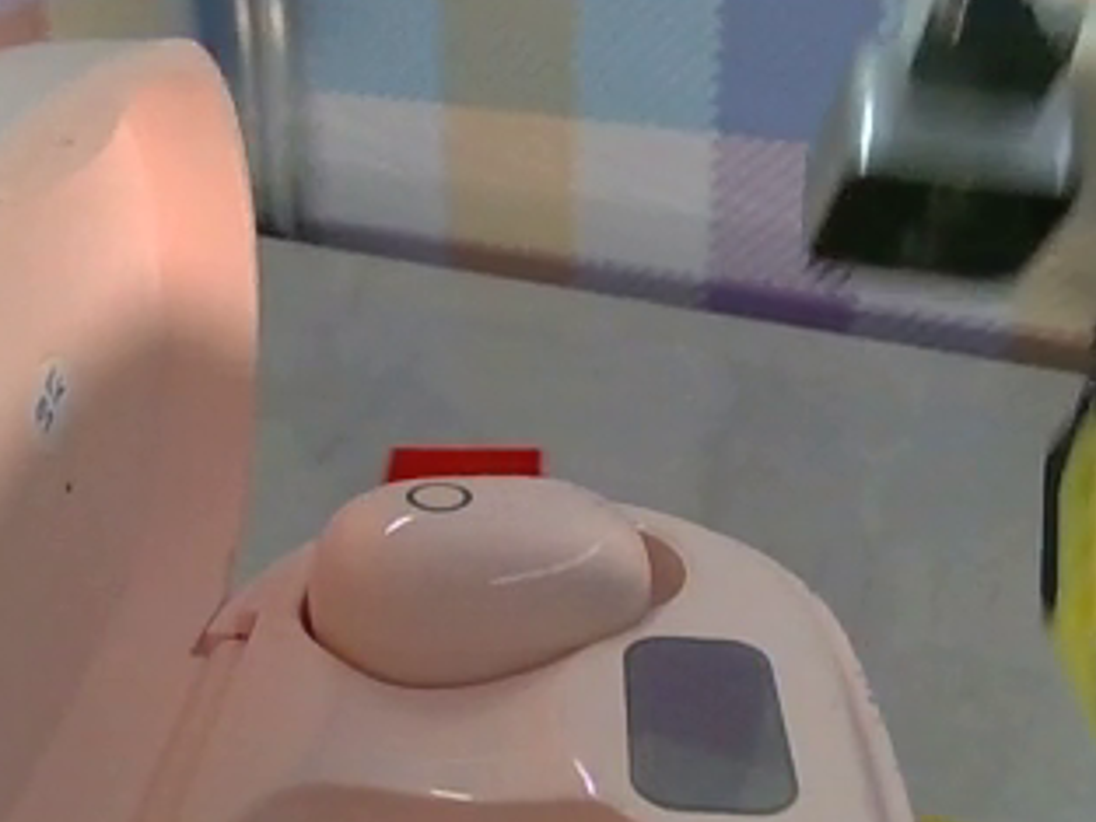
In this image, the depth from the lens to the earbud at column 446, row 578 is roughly 3.1 inches.
